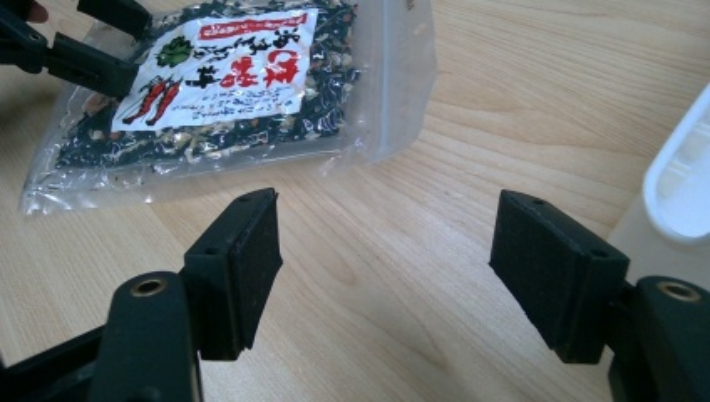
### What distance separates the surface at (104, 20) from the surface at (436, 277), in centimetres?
28.6 cm.

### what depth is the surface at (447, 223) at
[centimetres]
16.5 cm.

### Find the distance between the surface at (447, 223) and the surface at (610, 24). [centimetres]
17.2 cm.

